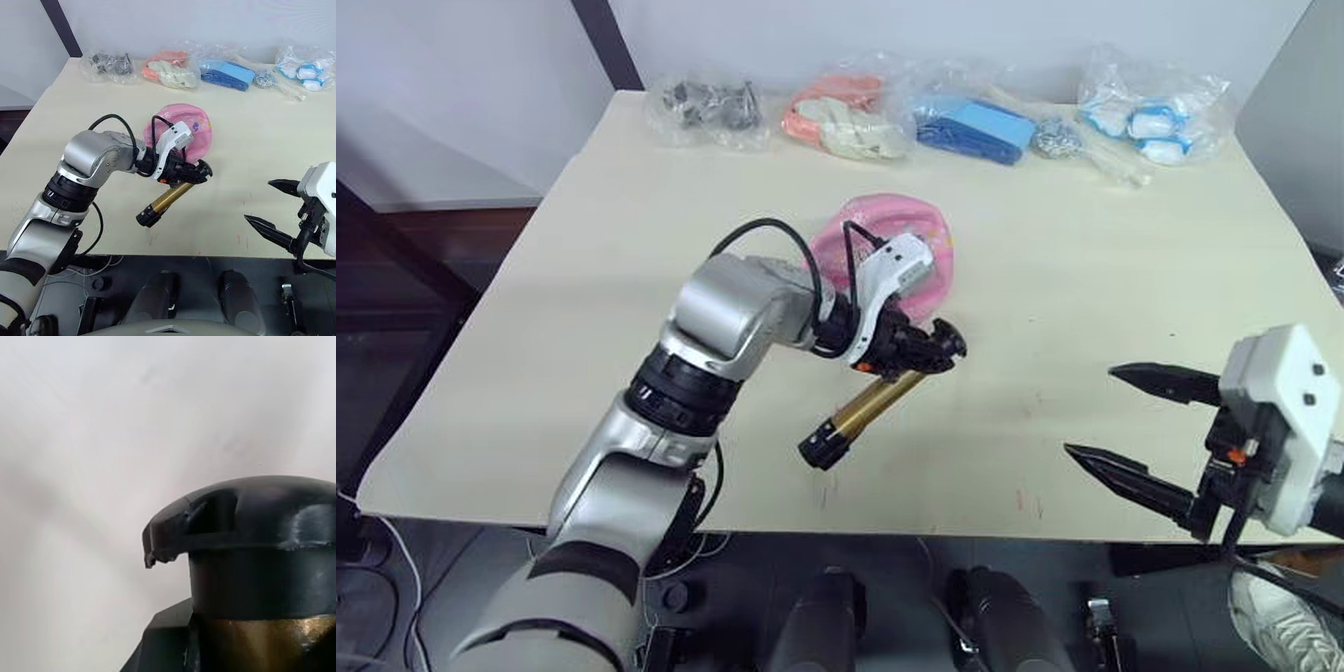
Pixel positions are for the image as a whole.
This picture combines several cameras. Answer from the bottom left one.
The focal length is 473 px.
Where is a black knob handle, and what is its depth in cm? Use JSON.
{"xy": [270, 519], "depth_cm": 6.7}
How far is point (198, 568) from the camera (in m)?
0.08
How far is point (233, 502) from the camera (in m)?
0.07
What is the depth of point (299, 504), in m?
0.07
